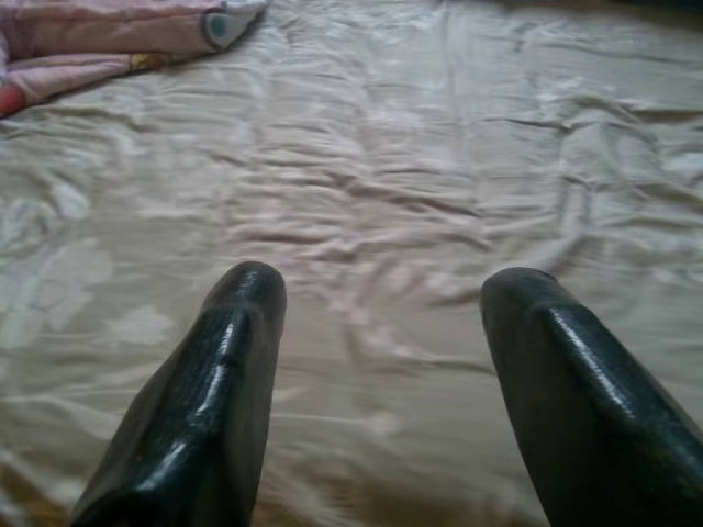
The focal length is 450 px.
- the beige sheet seen at (x=417, y=166) camera depth: 566mm
- pixel (x=319, y=176) depth (from camera): 538mm
- pixel (x=401, y=89) range from camera: 692mm
- pixel (x=30, y=374) depth value: 347mm
- depth of pixel (x=135, y=311): 394mm
- pixel (x=349, y=369) observed depth: 373mm
